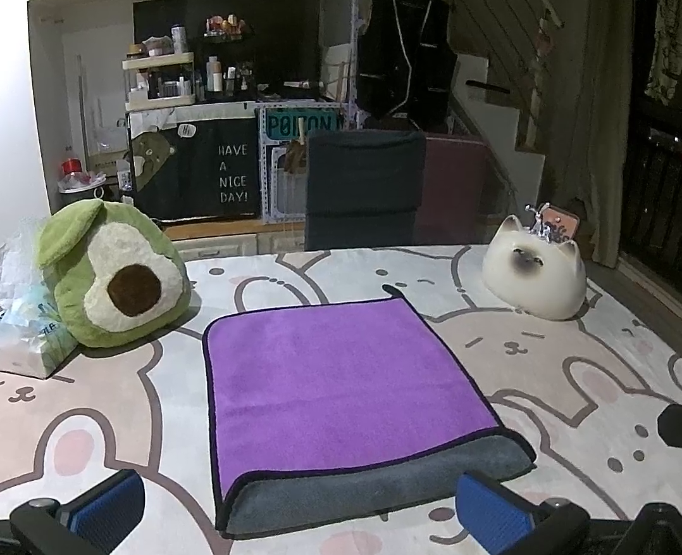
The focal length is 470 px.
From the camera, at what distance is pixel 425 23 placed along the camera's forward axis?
197.6 centimetres

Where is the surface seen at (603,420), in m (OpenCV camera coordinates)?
(0.314, 0.152, 0.477)

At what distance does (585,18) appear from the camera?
8.296 feet

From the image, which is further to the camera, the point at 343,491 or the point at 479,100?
the point at 479,100

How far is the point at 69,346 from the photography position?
503mm

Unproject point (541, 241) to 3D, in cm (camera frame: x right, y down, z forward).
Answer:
(30.2, -6.4, 67.2)

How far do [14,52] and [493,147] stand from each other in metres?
2.39

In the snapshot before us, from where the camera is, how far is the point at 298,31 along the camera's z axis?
2.30m

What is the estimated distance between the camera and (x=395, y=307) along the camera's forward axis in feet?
2.16

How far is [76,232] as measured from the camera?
0.49 meters

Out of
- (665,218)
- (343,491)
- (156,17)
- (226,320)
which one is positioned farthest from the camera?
(665,218)

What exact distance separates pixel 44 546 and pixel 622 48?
3436 millimetres

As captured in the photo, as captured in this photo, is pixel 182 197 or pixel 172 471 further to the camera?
pixel 182 197

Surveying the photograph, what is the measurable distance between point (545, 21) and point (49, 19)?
251.0 cm

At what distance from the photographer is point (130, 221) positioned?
1.825 feet

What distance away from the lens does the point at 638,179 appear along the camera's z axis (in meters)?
2.72

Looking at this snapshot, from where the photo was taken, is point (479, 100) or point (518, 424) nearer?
point (518, 424)

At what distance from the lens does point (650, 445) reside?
1.449 feet

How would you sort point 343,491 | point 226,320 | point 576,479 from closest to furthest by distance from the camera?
point 343,491 < point 576,479 < point 226,320

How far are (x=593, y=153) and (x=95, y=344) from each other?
325.0 cm

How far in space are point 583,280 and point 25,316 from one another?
0.77m

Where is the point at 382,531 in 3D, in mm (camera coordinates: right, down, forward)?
(37, 202, 341)

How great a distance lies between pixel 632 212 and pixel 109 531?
3452mm
